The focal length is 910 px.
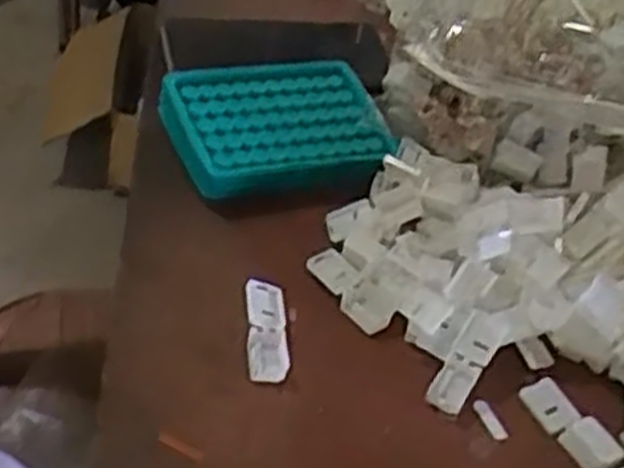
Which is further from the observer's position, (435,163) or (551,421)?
(435,163)

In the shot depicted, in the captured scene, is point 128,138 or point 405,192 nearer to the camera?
point 405,192

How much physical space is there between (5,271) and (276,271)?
112.3cm

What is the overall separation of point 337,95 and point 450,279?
0.575ft

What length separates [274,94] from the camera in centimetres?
60.4

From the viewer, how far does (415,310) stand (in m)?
0.48

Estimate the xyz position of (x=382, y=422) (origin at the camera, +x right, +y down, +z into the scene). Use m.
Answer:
(0.035, 0.093, 0.450)

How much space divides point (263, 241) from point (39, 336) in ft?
2.00

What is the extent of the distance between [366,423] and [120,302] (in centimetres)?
14.7

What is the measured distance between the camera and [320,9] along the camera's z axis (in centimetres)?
76.7

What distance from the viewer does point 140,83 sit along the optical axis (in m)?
1.81

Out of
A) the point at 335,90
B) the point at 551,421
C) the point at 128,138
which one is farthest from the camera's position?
the point at 128,138

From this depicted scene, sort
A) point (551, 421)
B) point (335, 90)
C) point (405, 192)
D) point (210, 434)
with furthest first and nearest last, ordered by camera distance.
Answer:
point (335, 90)
point (405, 192)
point (551, 421)
point (210, 434)

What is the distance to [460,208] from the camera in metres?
0.53

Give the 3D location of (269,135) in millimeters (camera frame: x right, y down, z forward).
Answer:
(-27, -62, 575)

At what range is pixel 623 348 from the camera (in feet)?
1.60

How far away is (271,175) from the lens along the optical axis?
21.88 inches

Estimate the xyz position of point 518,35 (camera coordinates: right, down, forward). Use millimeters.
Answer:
(131, -126, 591)

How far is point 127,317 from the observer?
0.48 metres

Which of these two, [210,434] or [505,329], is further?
[505,329]

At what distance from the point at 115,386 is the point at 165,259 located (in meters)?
0.09

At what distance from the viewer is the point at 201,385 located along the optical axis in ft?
1.47

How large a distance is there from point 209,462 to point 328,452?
57mm
